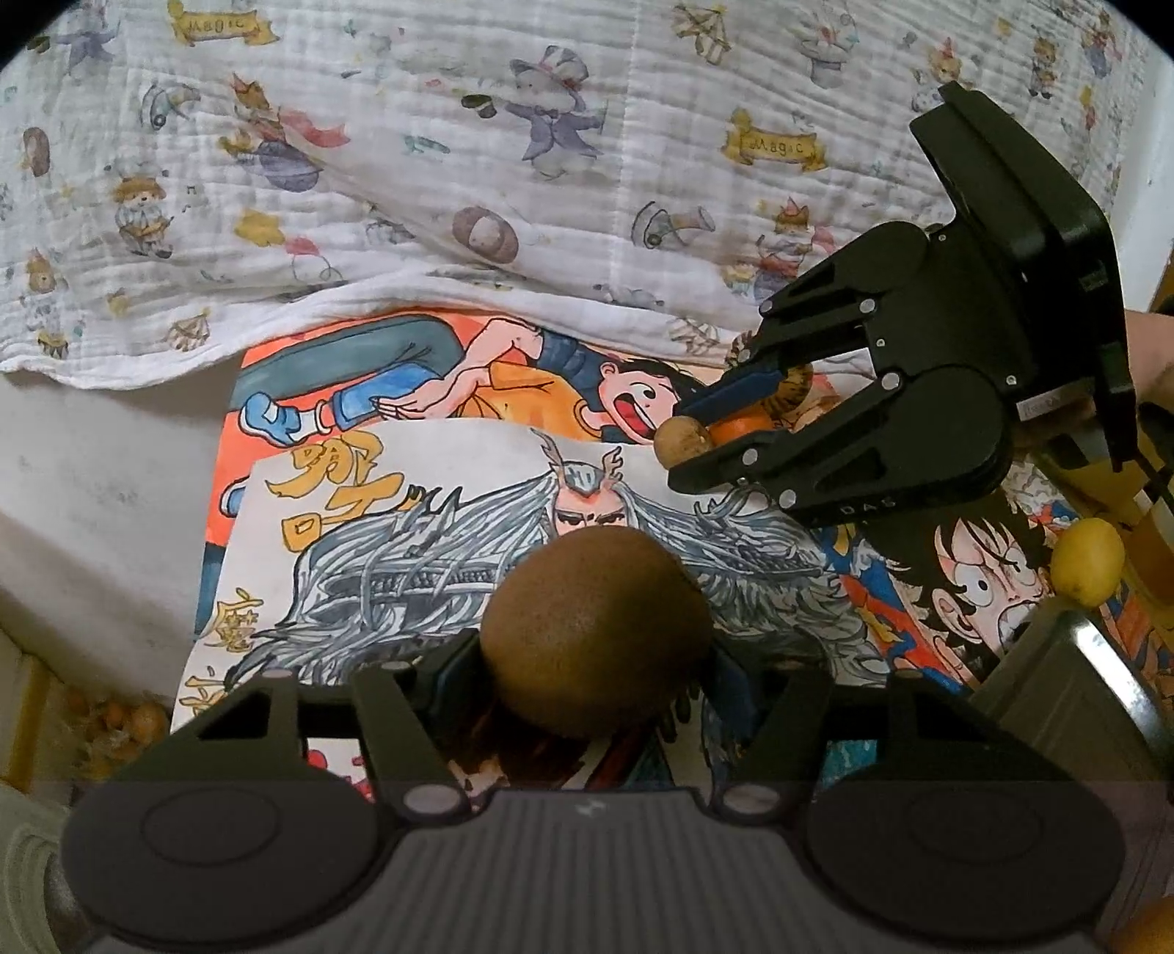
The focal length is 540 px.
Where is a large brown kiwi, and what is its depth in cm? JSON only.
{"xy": [596, 630], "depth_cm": 12.9}
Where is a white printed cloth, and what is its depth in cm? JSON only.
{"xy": [221, 177], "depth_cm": 20.5}
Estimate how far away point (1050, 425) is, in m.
0.140
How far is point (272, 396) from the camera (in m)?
0.225
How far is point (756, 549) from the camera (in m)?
0.228
